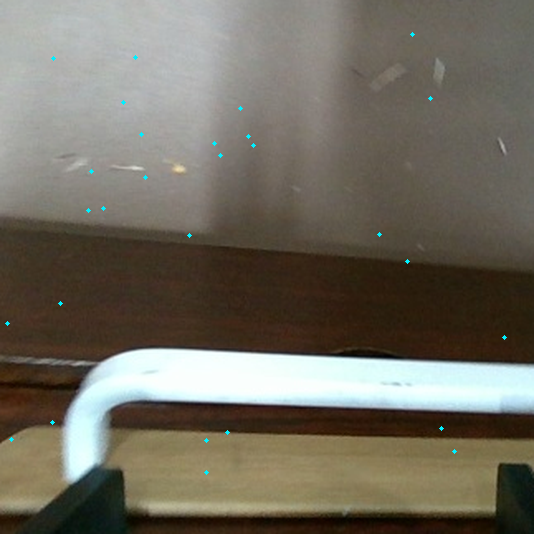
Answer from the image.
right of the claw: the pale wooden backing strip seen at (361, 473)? yep
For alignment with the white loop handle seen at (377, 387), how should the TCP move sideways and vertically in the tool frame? 0.017 meters right and 0.026 meters up.
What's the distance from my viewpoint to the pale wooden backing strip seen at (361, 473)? Its depth is about 0.168 meters.
